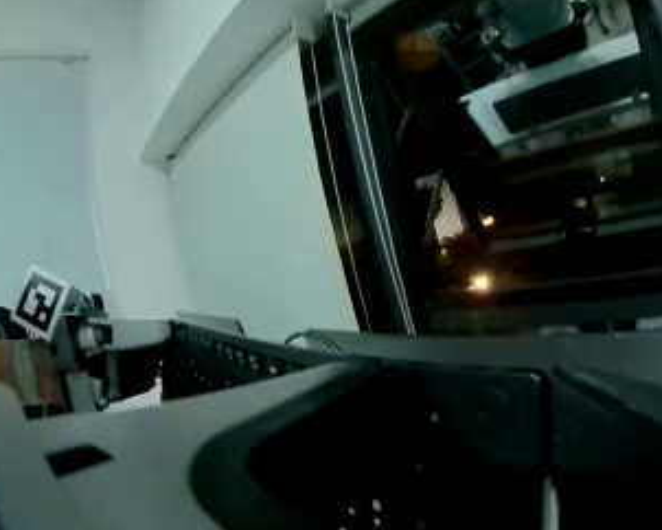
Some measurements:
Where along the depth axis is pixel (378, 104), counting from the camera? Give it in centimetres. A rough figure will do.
About 76 cm

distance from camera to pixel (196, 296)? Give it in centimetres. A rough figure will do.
About 184 cm

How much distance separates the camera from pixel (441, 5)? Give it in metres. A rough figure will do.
About 0.61 m

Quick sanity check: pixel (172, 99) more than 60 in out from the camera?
No

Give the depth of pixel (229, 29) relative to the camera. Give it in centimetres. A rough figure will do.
About 82 cm

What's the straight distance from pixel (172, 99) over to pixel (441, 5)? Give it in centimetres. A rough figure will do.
About 102 cm

